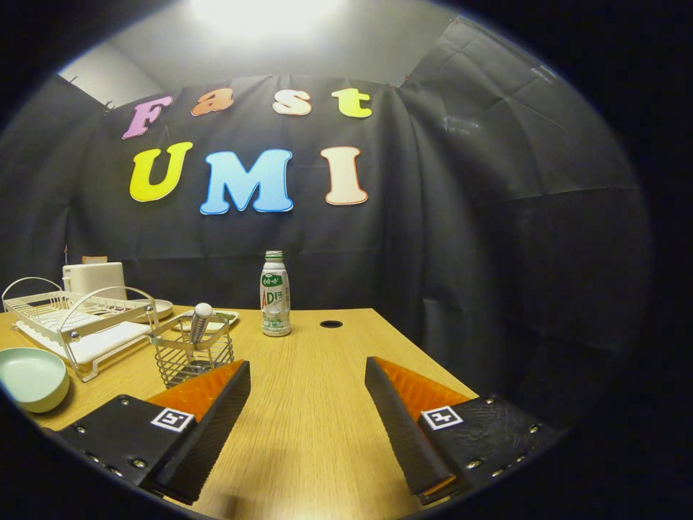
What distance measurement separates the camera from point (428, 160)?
2.881 feet

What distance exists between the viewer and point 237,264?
0.764m

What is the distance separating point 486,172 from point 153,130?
1.397 meters

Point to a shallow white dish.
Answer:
[161, 308]

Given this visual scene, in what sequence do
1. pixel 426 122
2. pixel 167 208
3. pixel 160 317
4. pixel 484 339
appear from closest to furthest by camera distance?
pixel 160 317, pixel 484 339, pixel 167 208, pixel 426 122

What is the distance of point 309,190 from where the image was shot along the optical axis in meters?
0.844

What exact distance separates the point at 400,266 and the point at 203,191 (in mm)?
818

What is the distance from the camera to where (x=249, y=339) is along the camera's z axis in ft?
1.383

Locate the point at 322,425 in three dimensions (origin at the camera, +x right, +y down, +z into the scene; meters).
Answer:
(-0.016, 0.182, 0.175)

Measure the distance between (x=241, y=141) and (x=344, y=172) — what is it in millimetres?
447

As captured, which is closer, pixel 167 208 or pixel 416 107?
pixel 167 208

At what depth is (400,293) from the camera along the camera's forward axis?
2.935 feet

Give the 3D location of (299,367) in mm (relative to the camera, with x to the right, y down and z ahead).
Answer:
(-65, 186, 318)

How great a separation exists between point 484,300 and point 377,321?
0.366m

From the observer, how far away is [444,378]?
26.9 centimetres

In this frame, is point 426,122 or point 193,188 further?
point 426,122

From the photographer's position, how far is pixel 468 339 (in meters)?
0.683

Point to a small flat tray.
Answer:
[218, 318]

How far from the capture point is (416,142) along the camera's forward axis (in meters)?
0.933
